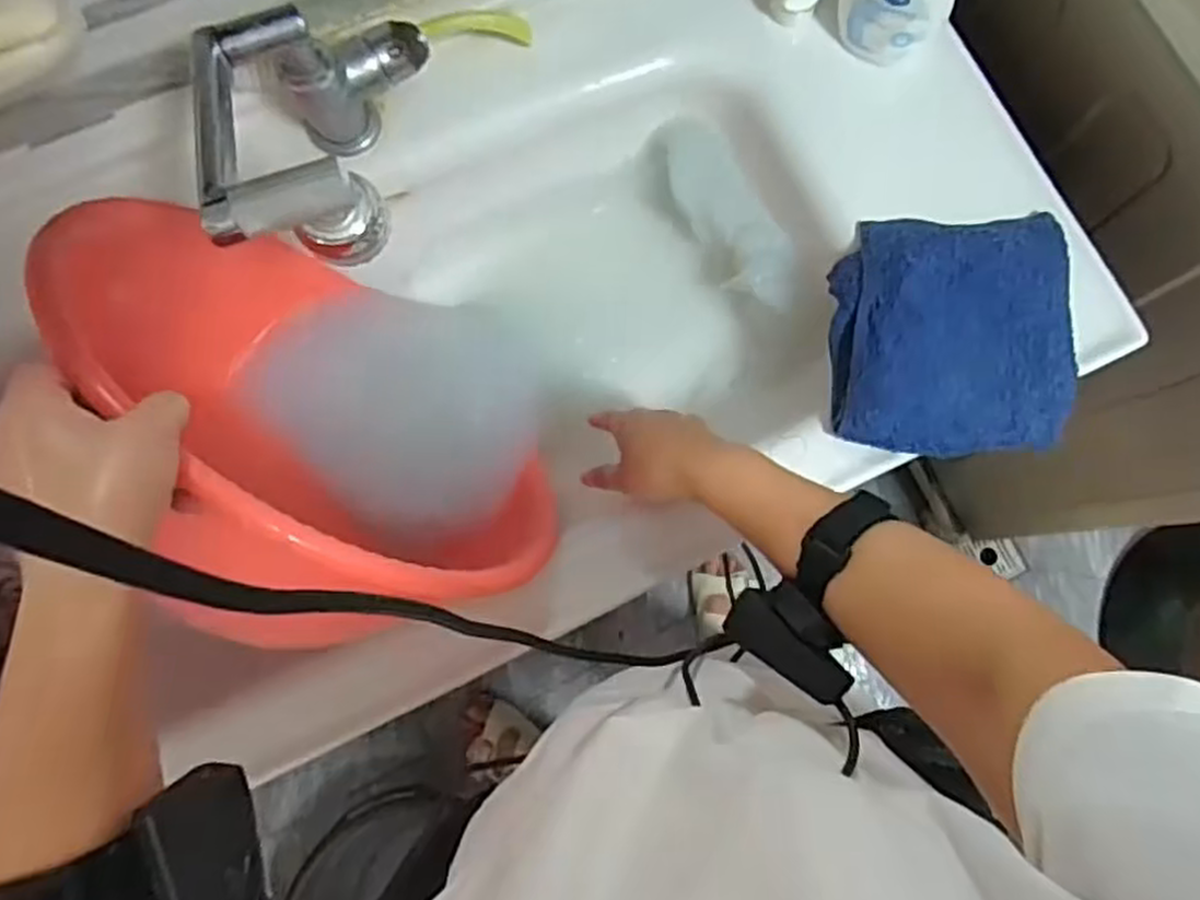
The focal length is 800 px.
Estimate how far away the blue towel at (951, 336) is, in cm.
61.0
